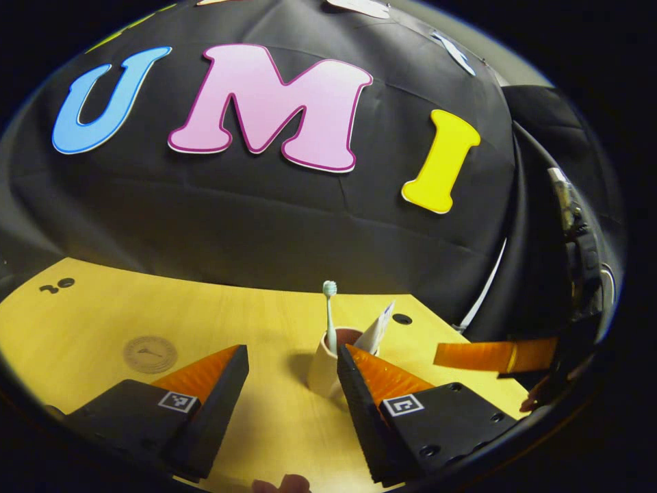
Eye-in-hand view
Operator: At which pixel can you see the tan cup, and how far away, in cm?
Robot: (325, 373), 24.1 centimeters
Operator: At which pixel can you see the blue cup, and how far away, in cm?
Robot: no blue cup visible
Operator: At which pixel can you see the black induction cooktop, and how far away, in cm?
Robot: black induction cooktop not visible
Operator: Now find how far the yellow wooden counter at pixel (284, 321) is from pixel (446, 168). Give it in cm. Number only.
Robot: 56.3
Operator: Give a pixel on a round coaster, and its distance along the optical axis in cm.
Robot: (149, 355), 21.0 centimeters
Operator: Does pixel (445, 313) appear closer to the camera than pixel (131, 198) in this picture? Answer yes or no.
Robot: no
